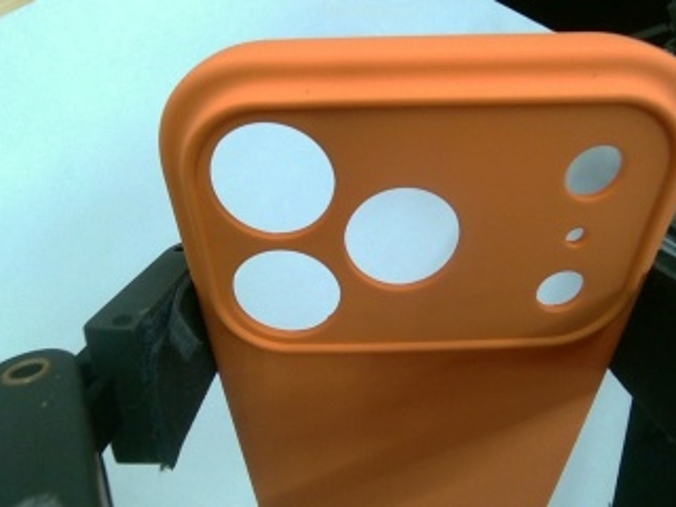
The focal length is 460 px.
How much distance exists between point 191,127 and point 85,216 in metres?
0.248

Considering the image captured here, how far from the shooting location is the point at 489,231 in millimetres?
70

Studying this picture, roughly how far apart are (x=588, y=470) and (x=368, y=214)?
0.200 meters

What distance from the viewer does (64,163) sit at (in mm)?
289

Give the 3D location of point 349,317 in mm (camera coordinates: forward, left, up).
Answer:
(79, -2, -11)

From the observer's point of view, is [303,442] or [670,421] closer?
[670,421]

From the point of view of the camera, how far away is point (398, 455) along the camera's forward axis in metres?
0.097

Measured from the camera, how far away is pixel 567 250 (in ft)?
0.232

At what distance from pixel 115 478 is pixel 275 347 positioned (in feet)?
0.595

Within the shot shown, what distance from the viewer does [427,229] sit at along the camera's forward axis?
313mm

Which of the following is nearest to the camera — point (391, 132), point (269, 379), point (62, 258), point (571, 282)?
point (391, 132)

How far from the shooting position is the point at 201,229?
0.236ft

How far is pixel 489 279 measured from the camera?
0.074 metres

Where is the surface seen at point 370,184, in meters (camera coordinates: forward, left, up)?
(0.067, -0.005, 0.010)

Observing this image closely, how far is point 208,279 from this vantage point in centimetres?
7.7

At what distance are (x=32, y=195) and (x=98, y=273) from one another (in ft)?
0.218

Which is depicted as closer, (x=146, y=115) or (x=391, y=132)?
(x=391, y=132)
